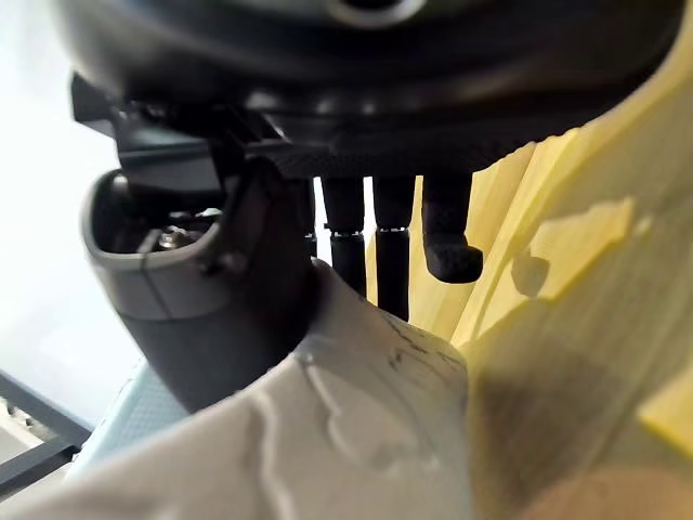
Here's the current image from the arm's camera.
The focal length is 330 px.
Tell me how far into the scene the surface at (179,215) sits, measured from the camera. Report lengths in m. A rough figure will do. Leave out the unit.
0.06
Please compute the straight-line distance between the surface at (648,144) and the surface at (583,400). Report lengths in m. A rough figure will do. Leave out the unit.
0.07
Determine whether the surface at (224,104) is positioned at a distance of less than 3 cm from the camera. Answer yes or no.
No.
